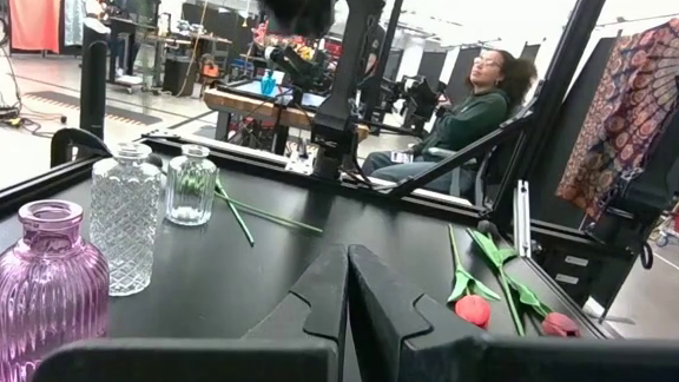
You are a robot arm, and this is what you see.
Prompt: In the direction the fingers point, how far is the purple vase ahead of the jaws?
Response: 82 mm

Prompt: Should the jaws be shifted right to match up with the purple vase?
Response: no

Prompt: camera image wise should i go up or down to be aiming at the purple vase
Response: down

